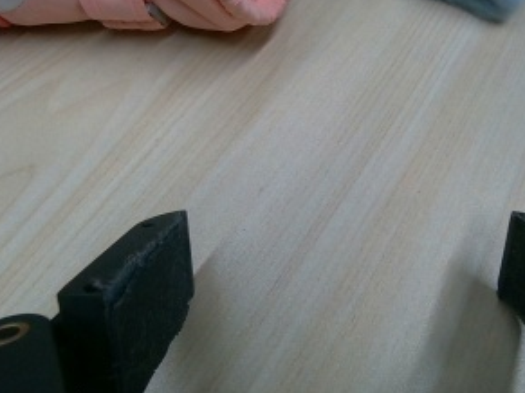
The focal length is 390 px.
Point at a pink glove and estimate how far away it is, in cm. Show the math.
Location: (237, 13)
Edges: (6, 11), (282, 11)
Size in pixels = 282 − 6 = 276 px
Real size ≈ 10.0 cm
Depth = focal length × real size / size in pixels = 390 × 10.0 / 276 = 14.1 cm
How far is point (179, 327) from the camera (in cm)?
8.7
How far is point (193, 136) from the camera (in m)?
0.128
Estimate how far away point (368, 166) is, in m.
0.123
